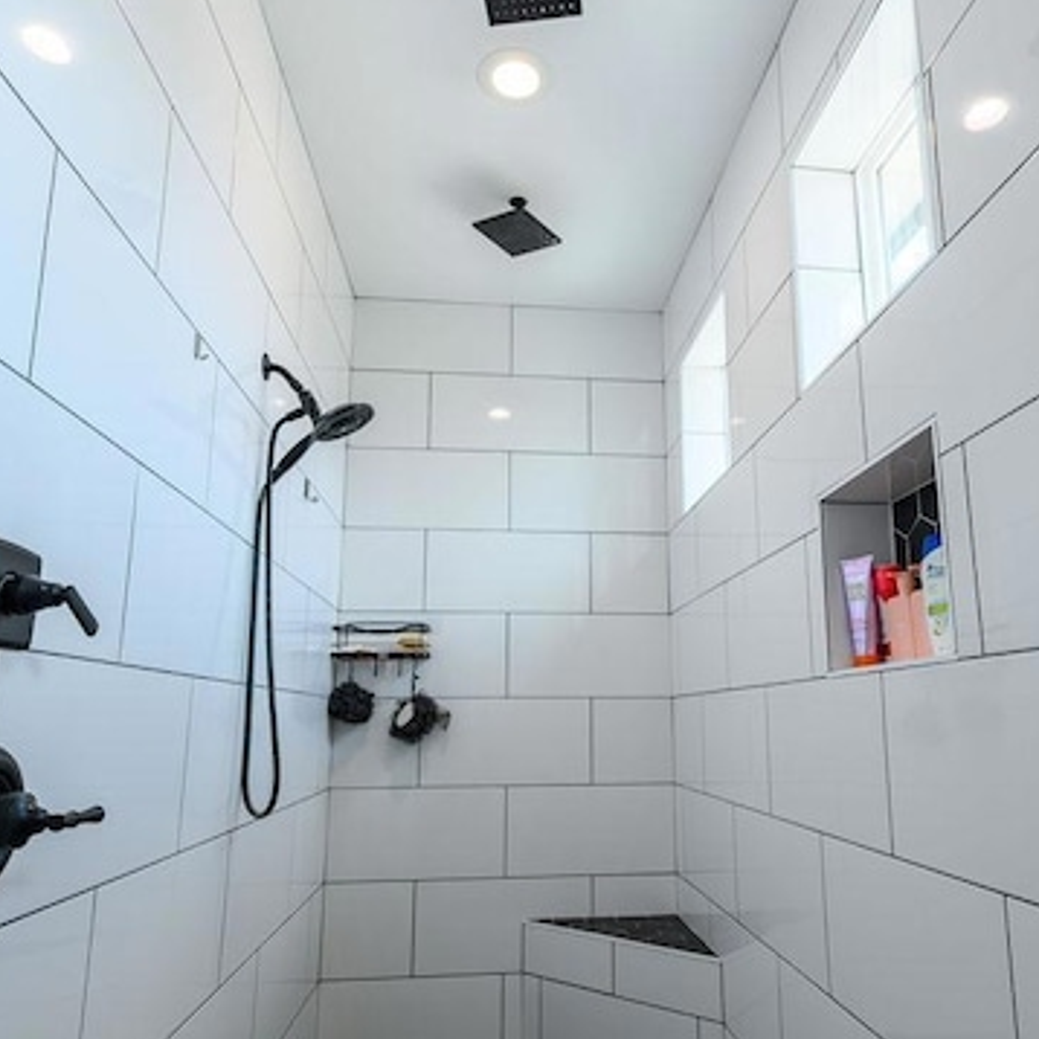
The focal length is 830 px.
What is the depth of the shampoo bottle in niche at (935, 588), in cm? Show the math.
Edge pixels: (931, 539), (945, 656)
Actual span ≈ 16.3 cm
Apparent span = sqrt((945 - 931)^2 + (656 - 539)^2) = 118 px
Distance = focal length * actual span / apparent span = 830 * 16.3 / 118 = 114.7 cm
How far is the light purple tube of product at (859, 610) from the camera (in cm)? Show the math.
Edge pixels: (856, 557), (864, 665)
Actual span ≈ 18.0 cm
Apparent span = sqrt((864 - 856)^2 + (665 - 557)^2) = 108 px
Distance = focal length * actual span / apparent span = 830 * 18.0 / 108 = 138.3 cm
